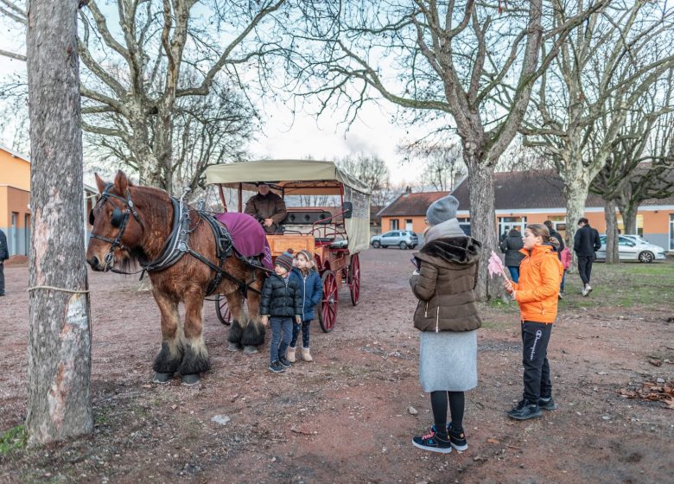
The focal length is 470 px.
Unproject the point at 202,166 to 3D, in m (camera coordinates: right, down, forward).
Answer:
(-7.16, -4.03, 24.98)

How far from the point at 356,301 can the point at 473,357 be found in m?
6.60

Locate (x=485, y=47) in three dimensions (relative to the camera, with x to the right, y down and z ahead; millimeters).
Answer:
(2989, -3930, 9453)

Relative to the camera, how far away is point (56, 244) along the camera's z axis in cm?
334

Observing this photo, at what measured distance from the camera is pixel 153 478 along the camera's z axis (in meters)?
3.00

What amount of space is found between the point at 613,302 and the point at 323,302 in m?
6.92

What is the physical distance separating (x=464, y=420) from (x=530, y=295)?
1.19 metres

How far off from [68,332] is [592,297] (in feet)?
35.3

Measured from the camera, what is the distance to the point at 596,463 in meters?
3.20

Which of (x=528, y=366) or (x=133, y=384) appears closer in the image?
(x=528, y=366)

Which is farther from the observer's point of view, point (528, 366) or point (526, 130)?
point (526, 130)

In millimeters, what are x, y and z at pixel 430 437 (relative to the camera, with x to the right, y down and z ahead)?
(686, 1431, 3428)

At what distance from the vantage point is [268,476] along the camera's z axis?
120 inches

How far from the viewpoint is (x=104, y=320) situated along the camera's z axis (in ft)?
28.0

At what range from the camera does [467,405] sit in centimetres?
423

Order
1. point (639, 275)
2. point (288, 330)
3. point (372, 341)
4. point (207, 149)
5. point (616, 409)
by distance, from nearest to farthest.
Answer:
1. point (616, 409)
2. point (288, 330)
3. point (372, 341)
4. point (639, 275)
5. point (207, 149)

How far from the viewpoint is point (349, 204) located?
7.48 m

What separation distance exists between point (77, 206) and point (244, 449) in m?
2.17

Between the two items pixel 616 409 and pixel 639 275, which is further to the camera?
pixel 639 275

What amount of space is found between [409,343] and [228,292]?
2.60 m

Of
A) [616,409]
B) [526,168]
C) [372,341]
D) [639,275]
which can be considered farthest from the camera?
[526,168]

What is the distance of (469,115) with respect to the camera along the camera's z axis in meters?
9.51

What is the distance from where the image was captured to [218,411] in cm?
410
